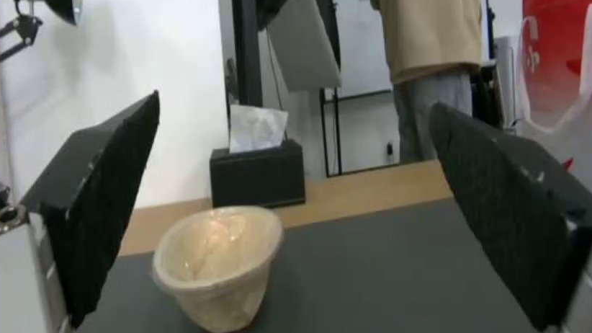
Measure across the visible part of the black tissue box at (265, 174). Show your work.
Real size ≈ 19.5 cm
Opposite edges: (211, 179), (303, 171)
Size in pixels = √((303 − 211)² + (179 − 171)²) = 92 px
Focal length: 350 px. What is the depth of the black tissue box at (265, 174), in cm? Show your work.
Depth = focal length × real size ÷ size in pixels = 350 × 19.5 ÷ 92 = 74.2 cm
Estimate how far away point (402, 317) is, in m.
0.380
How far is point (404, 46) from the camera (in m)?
1.322
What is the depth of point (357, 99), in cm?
309.9
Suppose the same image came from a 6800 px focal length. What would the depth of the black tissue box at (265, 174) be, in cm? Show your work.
Depth = focal length × real size ÷ size in pixels = 6800 × 19.5 ÷ 92 = 1441.3 cm
